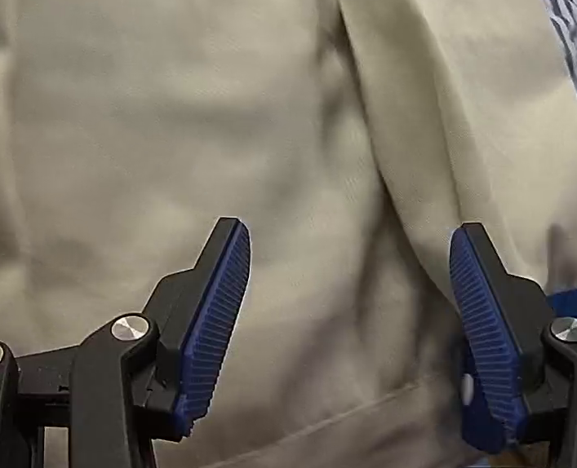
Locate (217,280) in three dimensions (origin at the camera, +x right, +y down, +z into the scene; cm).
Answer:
(-1.5, 1.0, 10.6)

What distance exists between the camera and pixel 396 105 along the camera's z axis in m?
0.209

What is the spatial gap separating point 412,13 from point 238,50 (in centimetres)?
8.1

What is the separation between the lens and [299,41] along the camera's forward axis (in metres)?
0.201

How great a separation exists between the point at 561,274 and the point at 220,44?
0.188 m

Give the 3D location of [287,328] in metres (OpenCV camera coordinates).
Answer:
(-0.001, 0.033, 0.173)

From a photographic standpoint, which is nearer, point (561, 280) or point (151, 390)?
point (151, 390)

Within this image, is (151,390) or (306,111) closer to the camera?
(151,390)

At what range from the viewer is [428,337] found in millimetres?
206

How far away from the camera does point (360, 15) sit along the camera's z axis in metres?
0.215

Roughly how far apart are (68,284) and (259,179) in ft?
0.255

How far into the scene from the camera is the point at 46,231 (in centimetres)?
14.2

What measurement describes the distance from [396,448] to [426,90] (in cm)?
15.2

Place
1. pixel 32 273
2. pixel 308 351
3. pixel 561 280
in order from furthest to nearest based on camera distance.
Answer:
pixel 561 280, pixel 308 351, pixel 32 273

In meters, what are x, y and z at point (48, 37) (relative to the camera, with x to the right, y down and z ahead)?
(-0.084, -0.061, 0.148)

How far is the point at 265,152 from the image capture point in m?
0.184

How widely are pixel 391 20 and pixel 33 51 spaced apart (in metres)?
0.153

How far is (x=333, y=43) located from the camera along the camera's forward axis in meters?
0.211

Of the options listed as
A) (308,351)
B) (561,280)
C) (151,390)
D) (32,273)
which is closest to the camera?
(151,390)

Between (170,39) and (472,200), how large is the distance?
0.134m

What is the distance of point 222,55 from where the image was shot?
0.592 feet

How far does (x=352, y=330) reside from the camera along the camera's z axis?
18.8 centimetres

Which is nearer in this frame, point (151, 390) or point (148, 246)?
point (151, 390)
